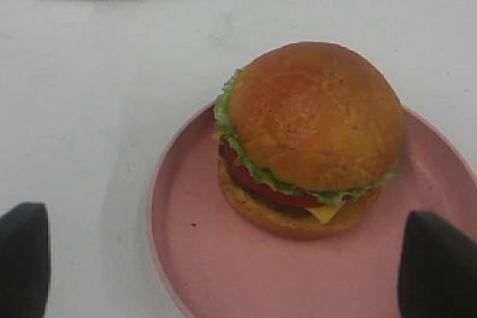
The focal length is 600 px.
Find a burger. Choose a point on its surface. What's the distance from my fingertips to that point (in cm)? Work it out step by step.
Where the fingertips would meet: pixel (232, 248), depth ≈ 12.0 cm
Burger: pixel (310, 139), depth ≈ 33.1 cm
Ahead = object depth − fingertip depth = 33.1 − 12.0 = 21.1 cm
Right of the fingertips ≈ 4.3 cm
Down from the fingertips ≈ -0.5 cm
Total distance = √(ahead² + right² + down²) = √(21.1² + 4.3² + (-0.5)²) = 21.5 cm
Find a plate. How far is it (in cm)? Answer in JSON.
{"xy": [316, 308], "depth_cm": 34.5}
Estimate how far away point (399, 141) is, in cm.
35.1
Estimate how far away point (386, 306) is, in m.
0.346
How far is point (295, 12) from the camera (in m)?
0.520
